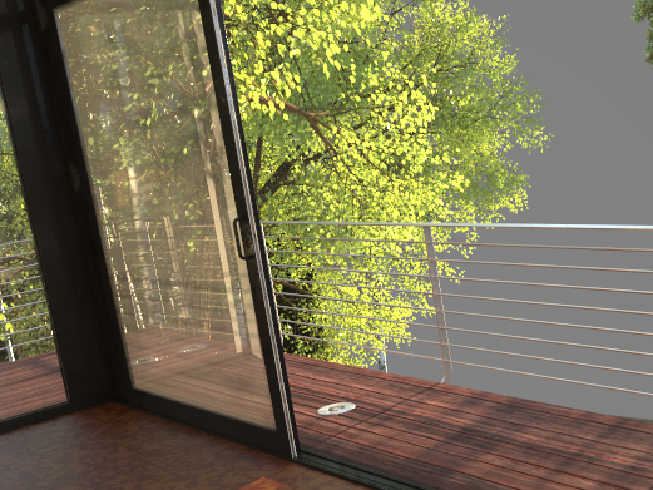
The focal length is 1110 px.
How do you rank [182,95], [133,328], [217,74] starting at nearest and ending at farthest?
[217,74], [182,95], [133,328]

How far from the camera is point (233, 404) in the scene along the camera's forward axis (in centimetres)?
487

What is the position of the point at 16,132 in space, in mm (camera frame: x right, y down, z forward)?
(-1493, -545, 5847)

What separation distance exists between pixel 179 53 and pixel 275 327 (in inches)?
45.1

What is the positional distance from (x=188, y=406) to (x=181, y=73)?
5.14 ft

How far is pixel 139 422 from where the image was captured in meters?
5.55

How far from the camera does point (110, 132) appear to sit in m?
5.36

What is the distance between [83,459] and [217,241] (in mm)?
1215

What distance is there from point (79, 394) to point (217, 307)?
1.56m

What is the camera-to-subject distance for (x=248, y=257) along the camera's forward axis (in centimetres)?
442

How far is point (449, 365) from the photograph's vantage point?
533 centimetres

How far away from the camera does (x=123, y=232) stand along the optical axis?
5.49 meters

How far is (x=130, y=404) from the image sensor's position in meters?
5.89

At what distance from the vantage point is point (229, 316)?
15.5 feet

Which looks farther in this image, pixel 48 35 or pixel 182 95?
pixel 48 35

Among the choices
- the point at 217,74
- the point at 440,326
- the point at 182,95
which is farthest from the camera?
the point at 440,326

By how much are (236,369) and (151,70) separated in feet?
4.23

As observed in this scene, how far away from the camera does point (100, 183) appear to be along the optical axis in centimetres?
559

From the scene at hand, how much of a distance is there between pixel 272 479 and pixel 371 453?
0.40 metres

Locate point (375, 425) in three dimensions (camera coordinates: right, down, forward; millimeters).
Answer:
(207, 775, 4761)

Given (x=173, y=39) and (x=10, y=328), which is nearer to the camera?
(x=173, y=39)

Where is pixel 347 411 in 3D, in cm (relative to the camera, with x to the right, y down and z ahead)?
(10, 76, 506)

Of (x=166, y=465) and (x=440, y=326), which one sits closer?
(x=166, y=465)
